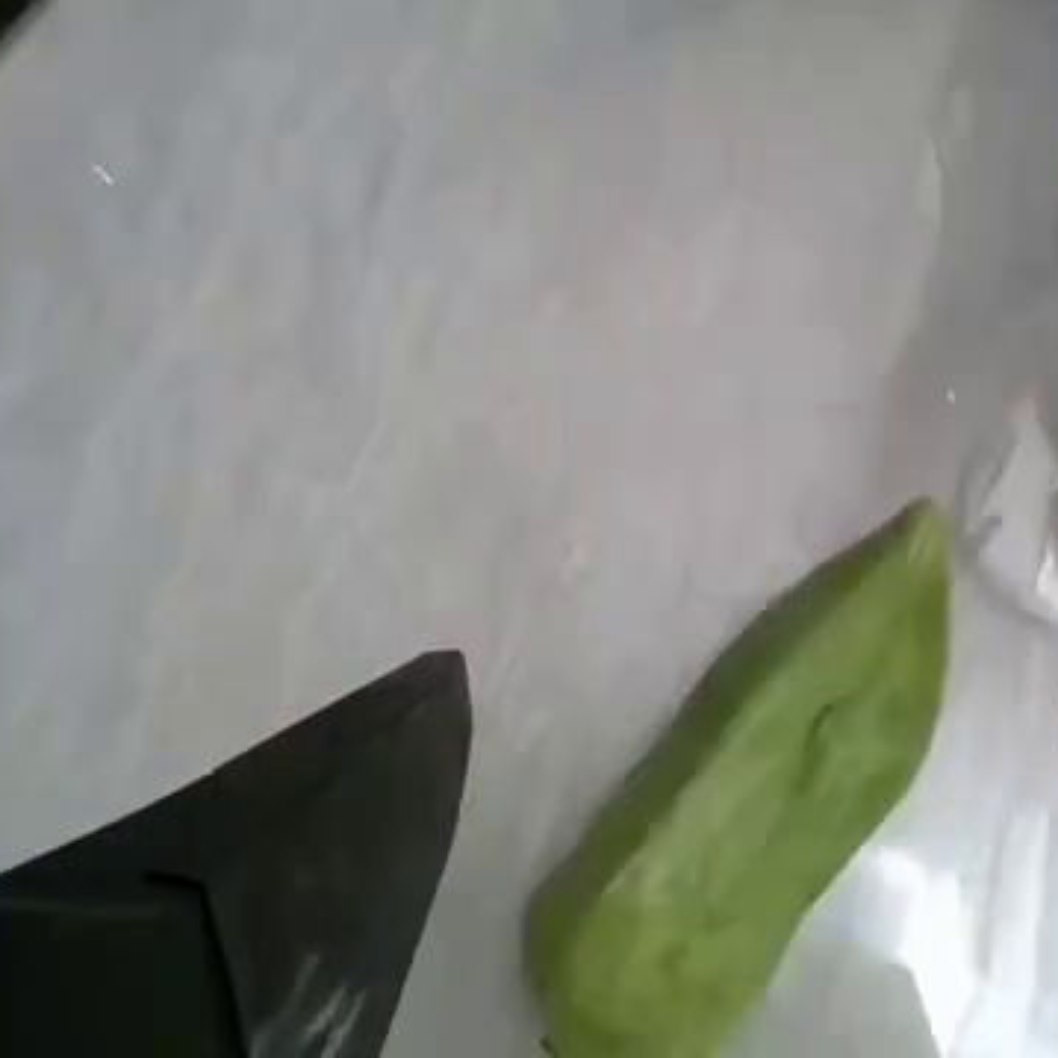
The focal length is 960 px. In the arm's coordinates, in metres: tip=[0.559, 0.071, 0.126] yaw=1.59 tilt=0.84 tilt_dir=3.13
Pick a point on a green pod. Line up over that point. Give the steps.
Green pod: at (741, 817)
Going straight down, the gripper lands at: (711, 836)
Error right in the picture ≈ 0.006 m
Error up in the picture ≈ 0.004 m
Picture right, in the arm's axes = (cos(yaw), sin(yaw)) = (cos(1.59), sin(1.59)) = (-0.019, 1.000)
Picture up, in the arm's axes = (-sin(yaw), cos(yaw)) = (-1.000, -0.019)
Move = error right × picture right + error up × picture up = 0.006 × (-0.019, 1.000) + 0.004 × (-1.000, -0.019) = (-0.004, 0.006) m
Goal = tip + move = (0.559, 0.071) + (-0.004, 0.006) = (0.555, 0.077) m
Distance to move = √((-0.004)² + 0.006²) = 0.007 m
Lined up before moving (within 0.02 m)? 0.007 < 0.02, so yes
